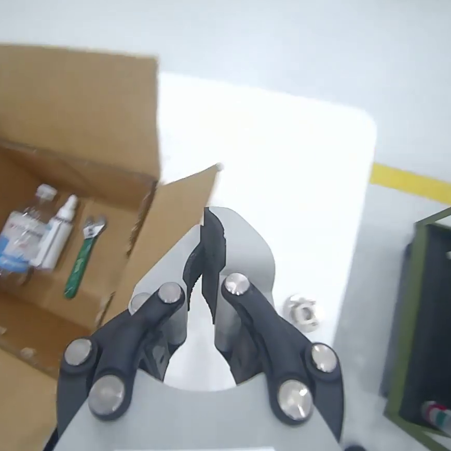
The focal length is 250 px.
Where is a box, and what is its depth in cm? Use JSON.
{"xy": [64, 119], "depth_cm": 28.1}
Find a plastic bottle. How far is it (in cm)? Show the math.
Position in the image: (16, 246)
Endpoints: (0, 285), (41, 184)
Apparent size = √((41 - 0)² + (285 - 184)²) = 109 px
Actual size ≈ 19.0 cm
Depth = focal length · actual size / apparent size = 250 · 19.0 / 109 = 43.6 cm
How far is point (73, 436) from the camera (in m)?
0.051
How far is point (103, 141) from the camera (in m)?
0.285
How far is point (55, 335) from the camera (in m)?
0.337
